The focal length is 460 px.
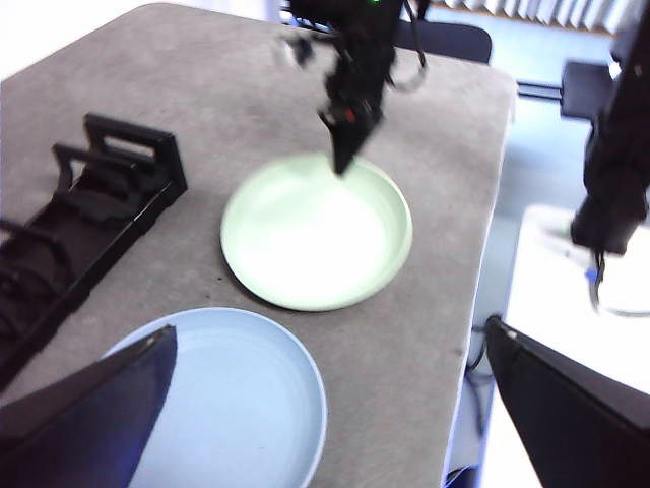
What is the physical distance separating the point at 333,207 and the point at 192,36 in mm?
554

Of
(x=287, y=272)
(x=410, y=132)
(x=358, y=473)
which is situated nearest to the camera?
(x=358, y=473)

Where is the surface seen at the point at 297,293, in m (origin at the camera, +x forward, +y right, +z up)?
(0.469, -0.037, -0.050)

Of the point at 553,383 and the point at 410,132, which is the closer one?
the point at 553,383

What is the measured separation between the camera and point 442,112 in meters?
0.72

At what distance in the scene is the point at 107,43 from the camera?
85.6 cm

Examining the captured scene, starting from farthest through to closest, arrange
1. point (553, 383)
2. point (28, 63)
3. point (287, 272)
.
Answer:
point (28, 63)
point (287, 272)
point (553, 383)

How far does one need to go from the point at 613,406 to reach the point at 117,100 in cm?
78.7

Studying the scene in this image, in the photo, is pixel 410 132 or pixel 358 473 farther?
pixel 410 132

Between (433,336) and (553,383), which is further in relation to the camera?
(433,336)

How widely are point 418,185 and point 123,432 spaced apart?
1.748 feet

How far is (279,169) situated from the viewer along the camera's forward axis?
1.865 feet

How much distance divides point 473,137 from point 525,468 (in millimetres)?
458

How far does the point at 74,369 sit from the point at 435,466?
0.32 meters

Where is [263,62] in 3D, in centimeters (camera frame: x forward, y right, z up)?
(82.2, -12.3, 32.4)

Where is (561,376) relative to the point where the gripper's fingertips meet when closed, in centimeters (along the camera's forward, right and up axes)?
(-3.6, 4.8, -0.1)

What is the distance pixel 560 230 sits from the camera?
1.826ft

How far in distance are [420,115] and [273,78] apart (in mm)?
260

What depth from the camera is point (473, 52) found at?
1.59 m

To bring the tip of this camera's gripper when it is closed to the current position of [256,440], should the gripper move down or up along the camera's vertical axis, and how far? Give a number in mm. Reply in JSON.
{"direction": "down", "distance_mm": 128}

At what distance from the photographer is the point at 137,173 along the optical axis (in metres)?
0.50

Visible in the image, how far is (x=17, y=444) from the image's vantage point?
72 millimetres

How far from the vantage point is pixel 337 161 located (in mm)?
526

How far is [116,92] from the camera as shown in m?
0.74

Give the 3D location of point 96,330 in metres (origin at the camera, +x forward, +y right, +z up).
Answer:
(0.436, -0.222, -0.081)

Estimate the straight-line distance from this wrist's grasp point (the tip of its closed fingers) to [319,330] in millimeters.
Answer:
314

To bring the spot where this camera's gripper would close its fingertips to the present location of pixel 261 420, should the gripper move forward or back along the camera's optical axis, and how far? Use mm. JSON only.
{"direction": "forward", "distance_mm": 244}
